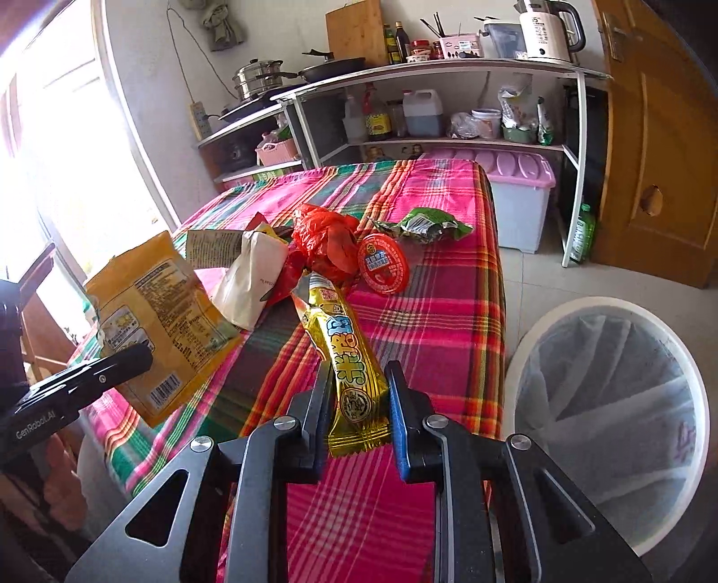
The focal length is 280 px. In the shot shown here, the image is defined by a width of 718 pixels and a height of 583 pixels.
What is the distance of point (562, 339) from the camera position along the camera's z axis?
21.4 centimetres

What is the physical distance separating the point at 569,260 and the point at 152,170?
194.6cm

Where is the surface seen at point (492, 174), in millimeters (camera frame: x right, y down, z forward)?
(456, -431, 785)

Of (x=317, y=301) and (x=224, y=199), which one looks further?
(x=224, y=199)

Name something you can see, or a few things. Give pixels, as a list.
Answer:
- window (67, 148)

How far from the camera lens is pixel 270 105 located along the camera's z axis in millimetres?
913

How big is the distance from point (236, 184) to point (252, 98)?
549mm

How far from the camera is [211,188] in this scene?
134.2cm

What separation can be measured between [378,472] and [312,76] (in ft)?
4.06

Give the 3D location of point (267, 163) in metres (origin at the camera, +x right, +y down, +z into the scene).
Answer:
(-0.411, -0.636, 1.110)

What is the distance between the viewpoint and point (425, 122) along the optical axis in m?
0.96

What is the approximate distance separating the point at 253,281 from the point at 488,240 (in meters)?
0.21

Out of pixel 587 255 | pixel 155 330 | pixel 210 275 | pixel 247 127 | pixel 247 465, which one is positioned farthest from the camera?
pixel 247 127

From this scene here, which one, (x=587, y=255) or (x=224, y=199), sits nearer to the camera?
(x=224, y=199)

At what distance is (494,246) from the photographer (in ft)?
0.76

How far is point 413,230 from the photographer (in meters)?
0.20

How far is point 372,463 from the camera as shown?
12.5 cm

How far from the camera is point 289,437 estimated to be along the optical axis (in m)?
0.07
